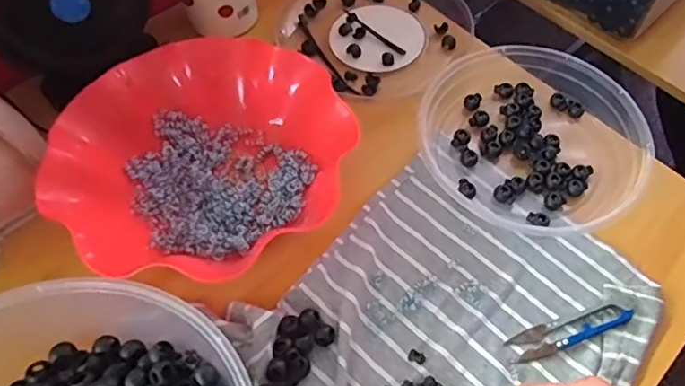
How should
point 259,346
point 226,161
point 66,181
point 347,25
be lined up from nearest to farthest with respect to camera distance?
point 259,346
point 66,181
point 226,161
point 347,25

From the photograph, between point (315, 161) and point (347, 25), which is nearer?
point (315, 161)

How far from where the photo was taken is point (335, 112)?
1.646 feet

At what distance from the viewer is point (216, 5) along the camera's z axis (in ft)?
1.969

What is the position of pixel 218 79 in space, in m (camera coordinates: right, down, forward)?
(-0.108, -0.104, 0.558)

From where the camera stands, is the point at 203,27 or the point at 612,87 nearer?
the point at 612,87

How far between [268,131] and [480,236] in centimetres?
21.6

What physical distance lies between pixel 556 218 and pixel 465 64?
0.548ft

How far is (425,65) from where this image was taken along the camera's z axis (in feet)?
1.976

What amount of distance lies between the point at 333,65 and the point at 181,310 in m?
0.316

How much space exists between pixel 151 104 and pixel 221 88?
60 millimetres

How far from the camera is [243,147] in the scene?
55.0 cm

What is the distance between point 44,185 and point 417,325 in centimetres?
28.9

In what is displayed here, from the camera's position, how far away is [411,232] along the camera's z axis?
49.2 cm

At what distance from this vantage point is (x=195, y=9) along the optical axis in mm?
606

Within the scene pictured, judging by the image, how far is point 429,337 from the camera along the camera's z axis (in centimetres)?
44.5

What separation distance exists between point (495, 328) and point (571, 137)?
0.676ft

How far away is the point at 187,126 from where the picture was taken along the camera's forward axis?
0.555 m

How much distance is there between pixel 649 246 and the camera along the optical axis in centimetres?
45.9

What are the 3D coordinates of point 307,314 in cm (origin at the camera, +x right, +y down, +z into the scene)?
(-2.2, 8.9, 44.8)

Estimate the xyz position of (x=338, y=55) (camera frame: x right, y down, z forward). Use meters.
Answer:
(-0.001, -0.141, 0.604)

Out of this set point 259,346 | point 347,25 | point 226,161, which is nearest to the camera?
point 259,346
